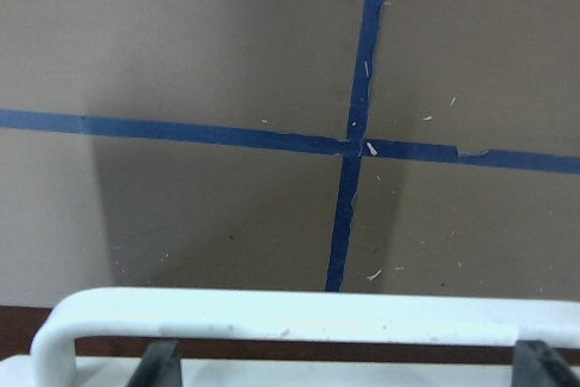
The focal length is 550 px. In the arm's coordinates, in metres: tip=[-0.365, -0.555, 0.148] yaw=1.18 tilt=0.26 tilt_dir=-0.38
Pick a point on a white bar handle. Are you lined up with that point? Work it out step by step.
White bar handle: pixel (333, 312)
Going straight down, the gripper lands at: (333, 157)
Error right in the picture ≈ -0.004 m
Error up in the picture ≈ 0.018 m (measured in the arm's xy plane; from this camera angle, the point appears below the landing spot)
Picture right, in the arm's axes = (cos(yaw), sin(yaw)) = (cos(1.18), sin(1.18)) = (0.381, 0.925)
Picture up, in the arm's axes = (-sin(yaw), cos(yaw)) = (-0.925, 0.381)
Move = error right * picture right + error up * picture up = -0.004 * (0.381, 0.925) + 0.018 * (-0.925, 0.381) = (-0.018, 0.003) m
Target = tip + move = (-0.365, -0.555) + (-0.018, 0.003) = (-0.383, -0.552) m
Distance to move = sqrt((-0.018)^2 + 0.003^2) = 0.018 m
Lined up (within 0.02 m)? 0.018 < 0.02, so yes
